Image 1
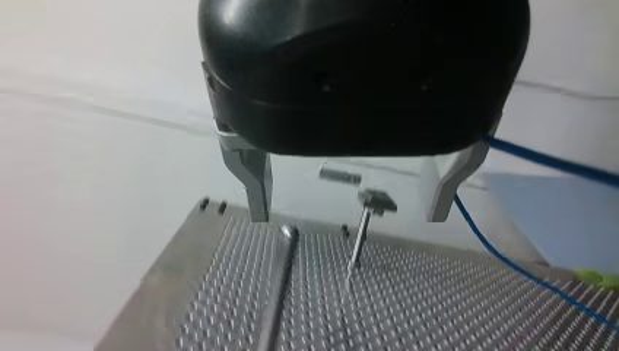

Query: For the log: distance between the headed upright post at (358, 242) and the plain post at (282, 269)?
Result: 355 millimetres
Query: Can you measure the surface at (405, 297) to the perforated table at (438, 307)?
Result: 43 millimetres
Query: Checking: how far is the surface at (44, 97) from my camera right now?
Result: 1142 millimetres
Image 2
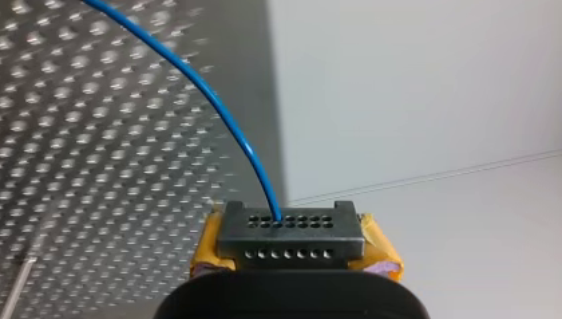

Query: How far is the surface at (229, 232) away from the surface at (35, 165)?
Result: 271 millimetres
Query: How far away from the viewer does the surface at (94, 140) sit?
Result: 318 millimetres
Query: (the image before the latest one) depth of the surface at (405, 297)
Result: 570 millimetres
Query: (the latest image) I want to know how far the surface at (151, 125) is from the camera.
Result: 318 millimetres
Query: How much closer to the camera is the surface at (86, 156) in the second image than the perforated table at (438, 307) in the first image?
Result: 238 millimetres
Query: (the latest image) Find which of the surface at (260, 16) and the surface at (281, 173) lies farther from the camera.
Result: The surface at (281, 173)
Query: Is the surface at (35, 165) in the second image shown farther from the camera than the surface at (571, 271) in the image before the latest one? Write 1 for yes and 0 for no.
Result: 0
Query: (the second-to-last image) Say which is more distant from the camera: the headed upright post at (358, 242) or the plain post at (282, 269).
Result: The headed upright post
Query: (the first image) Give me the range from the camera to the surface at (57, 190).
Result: 1206 millimetres
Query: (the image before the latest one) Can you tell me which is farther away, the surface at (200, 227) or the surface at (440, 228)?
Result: The surface at (440, 228)
